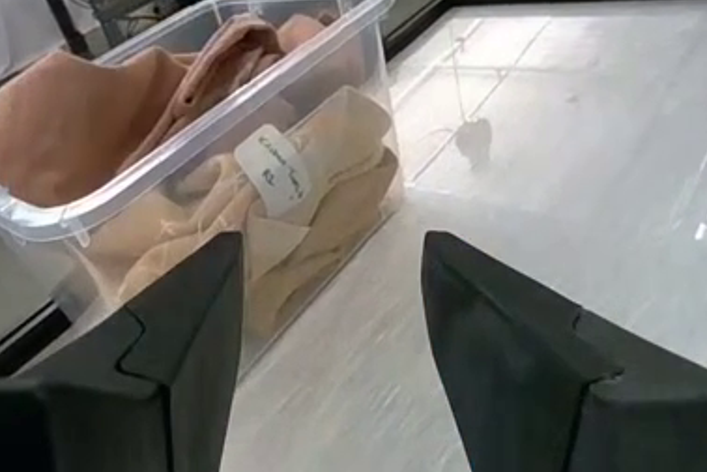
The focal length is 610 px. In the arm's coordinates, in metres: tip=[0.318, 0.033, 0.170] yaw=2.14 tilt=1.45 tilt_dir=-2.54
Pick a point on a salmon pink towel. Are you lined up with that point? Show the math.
Salmon pink towel: pixel (86, 124)
Where the gripper would land if lowered straight down: below the image
Gap right in the image ≈ -0.134 m
Gap up in the image ≈ 0.215 m
Image right, in the arm's axes = (cos(yaw), sin(yaw)) = (cos(2.14), sin(2.14)) = (-0.539, 0.842)
Image up, in the arm's axes = (-sin(yaw), cos(yaw)) = (-0.842, -0.539)
Move = gap right * image right + gap up * image up = -0.134 * (-0.539, 0.842) + 0.215 * (-0.842, -0.539) = (-0.109, -0.229) m
Target = tip + move = (0.318, 0.033) + (-0.109, -0.229) = (0.209, -0.196) m
Distance to move = sqrt((-0.109)^2 + (-0.229)^2) = 0.254 m
Lined up (within 0.02 m)? 0.254 >= 0.02, so no
